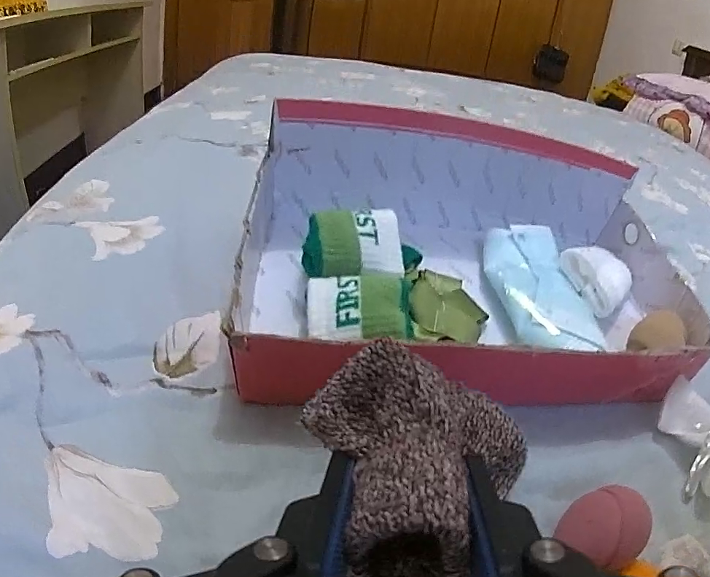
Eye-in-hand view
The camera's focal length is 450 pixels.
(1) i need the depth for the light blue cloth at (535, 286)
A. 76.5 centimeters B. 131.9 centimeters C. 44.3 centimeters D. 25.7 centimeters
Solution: D
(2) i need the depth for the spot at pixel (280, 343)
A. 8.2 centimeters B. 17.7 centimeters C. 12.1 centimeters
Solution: B
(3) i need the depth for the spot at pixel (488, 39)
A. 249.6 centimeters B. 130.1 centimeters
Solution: A
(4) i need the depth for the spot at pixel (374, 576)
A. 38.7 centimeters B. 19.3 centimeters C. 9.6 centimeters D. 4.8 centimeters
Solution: C
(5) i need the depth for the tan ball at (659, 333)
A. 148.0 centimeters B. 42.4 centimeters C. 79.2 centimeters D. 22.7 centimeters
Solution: D
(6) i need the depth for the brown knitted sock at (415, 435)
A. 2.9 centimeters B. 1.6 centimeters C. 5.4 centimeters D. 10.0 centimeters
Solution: D
